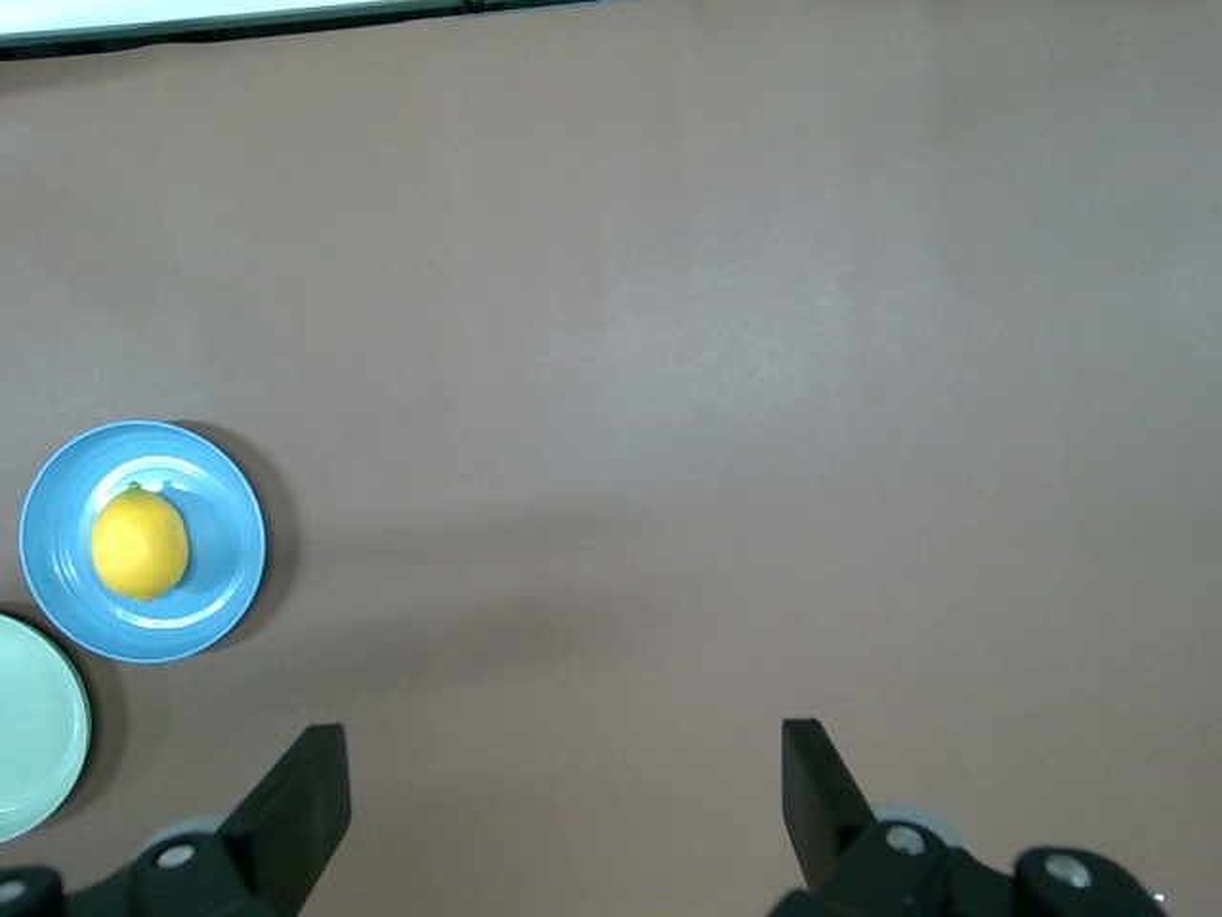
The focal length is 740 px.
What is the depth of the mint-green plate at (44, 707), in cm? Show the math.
True span ≈ 15.3 cm
Edge pixels: (44, 637), (44, 818)
Span in the image = 818 - 637 = 181 px
Distance = focal length * true span / span in the image = 740 * 15.3 / 181 = 62.6 cm
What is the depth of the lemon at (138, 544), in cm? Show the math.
True span ≈ 7.7 cm
Edge pixels: (103, 509), (176, 582)
Span in the image = sqrt((176 - 103)^2 + (582 - 509)^2) = 103 px
Distance = focal length * true span / span in the image = 740 * 7.7 / 103 = 55.3 cm
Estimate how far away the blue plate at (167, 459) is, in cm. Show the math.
True span ≈ 19.8 cm
Edge pixels: (21, 542), (264, 542)
Span in the image = 264 - 21 = 243 px
Distance = focal length * true span / span in the image = 740 * 19.8 / 243 = 60.3 cm
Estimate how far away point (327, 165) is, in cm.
60.1
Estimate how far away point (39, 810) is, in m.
0.616
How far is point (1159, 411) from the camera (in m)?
0.609
